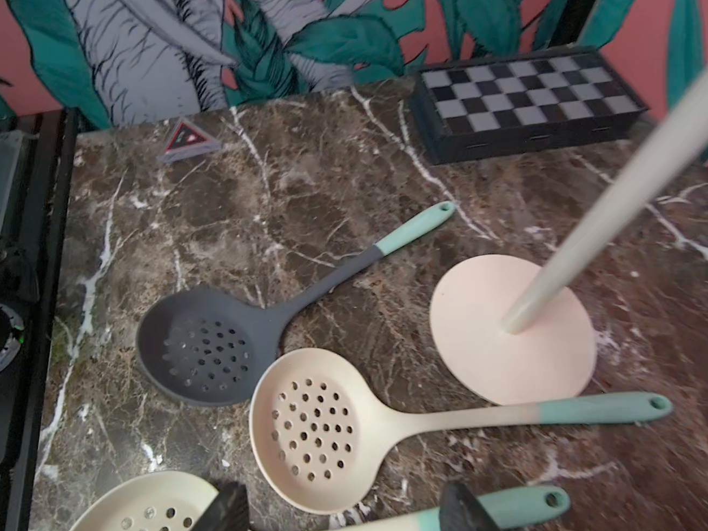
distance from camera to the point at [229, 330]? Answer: ~304 mm
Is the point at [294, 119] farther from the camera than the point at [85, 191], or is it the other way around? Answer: The point at [294, 119]
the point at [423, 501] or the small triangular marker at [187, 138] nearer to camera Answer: The point at [423, 501]
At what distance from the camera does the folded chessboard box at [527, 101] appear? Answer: ~436 mm
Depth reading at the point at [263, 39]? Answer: ~483 mm
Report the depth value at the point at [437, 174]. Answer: ~424 mm
